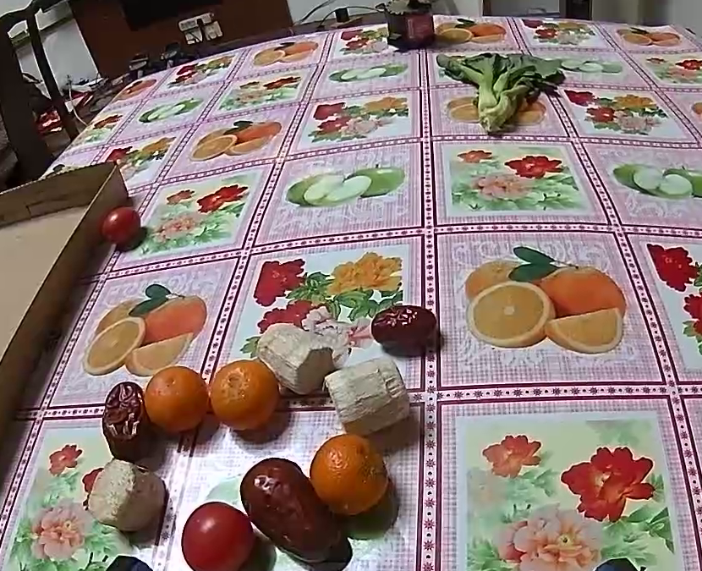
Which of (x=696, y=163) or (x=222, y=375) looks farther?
(x=696, y=163)

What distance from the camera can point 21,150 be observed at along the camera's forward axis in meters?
1.27

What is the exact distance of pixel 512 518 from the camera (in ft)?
0.63

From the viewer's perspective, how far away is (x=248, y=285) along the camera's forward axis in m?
0.33

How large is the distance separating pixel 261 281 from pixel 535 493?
0.21 metres

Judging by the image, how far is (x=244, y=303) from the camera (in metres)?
0.32

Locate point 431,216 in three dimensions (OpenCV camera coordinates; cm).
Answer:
(5.2, -4.7, 34.1)

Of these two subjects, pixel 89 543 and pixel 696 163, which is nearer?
pixel 89 543

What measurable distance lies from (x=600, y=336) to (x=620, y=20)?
2.13m

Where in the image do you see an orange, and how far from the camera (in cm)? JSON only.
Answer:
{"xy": [348, 473], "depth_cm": 19.3}

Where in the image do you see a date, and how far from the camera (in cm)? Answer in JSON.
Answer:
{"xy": [291, 508], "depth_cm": 19.0}

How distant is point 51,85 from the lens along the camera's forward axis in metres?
1.36

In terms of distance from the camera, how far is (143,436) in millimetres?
237

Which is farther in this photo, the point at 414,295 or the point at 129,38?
the point at 129,38

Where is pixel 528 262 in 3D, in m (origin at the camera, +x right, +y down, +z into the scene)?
(0.103, -0.016, 0.296)

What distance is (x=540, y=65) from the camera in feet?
1.65

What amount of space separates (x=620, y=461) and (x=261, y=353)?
17.9 cm

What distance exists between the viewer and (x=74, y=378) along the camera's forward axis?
30.5 cm

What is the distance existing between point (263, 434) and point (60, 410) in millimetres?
148
